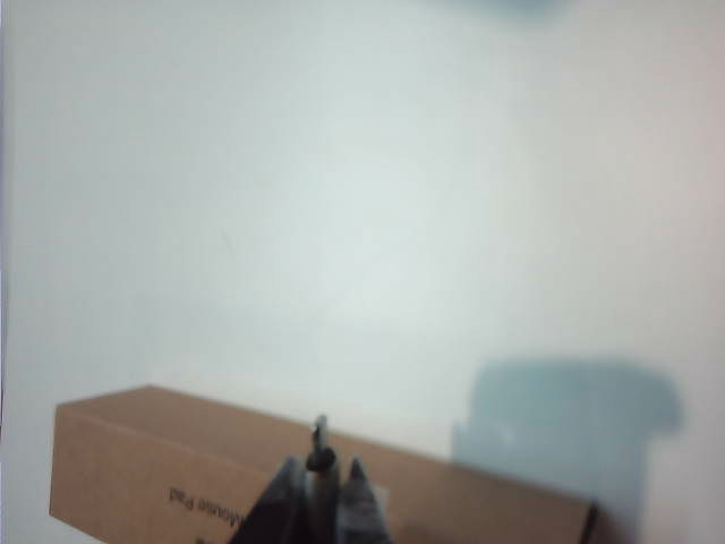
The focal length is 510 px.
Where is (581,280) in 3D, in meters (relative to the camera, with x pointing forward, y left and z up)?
(0.231, -0.094, -0.003)

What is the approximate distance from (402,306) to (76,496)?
0.21 meters

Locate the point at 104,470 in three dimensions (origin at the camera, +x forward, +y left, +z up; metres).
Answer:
(0.281, 0.146, -0.108)

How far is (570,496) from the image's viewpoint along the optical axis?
0.752ft

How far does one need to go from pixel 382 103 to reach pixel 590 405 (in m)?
0.18

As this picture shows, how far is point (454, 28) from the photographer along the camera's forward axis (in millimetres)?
255

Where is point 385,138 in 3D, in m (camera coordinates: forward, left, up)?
(0.275, -0.007, 0.072)

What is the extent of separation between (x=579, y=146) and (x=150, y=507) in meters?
0.27

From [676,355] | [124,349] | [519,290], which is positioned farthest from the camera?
[124,349]

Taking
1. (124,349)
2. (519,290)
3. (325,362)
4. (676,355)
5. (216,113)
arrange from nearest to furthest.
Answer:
(676,355) → (519,290) → (325,362) → (216,113) → (124,349)

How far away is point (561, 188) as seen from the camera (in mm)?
234

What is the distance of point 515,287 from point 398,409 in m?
0.09

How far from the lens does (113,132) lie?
1.253 ft

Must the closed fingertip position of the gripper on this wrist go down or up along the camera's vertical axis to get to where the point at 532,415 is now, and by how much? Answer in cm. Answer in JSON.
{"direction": "down", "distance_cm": 2.8}

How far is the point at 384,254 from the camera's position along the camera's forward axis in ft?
0.91

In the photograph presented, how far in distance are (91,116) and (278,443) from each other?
29.5 cm

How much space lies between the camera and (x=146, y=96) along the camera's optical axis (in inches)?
14.33

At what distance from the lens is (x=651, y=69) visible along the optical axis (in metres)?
0.21

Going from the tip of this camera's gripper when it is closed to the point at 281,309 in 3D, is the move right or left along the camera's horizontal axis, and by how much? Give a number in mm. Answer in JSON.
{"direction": "left", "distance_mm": 45}

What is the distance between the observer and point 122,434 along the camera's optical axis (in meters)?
0.28

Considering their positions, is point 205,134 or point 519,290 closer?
point 519,290

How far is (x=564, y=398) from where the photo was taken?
0.23 meters

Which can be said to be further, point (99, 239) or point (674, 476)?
point (99, 239)

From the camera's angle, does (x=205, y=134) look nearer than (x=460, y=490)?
No

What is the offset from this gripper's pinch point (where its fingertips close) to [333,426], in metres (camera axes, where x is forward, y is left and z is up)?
(0.196, 0.013, -0.049)

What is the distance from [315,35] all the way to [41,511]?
0.42 m

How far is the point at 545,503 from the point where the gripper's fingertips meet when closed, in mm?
162
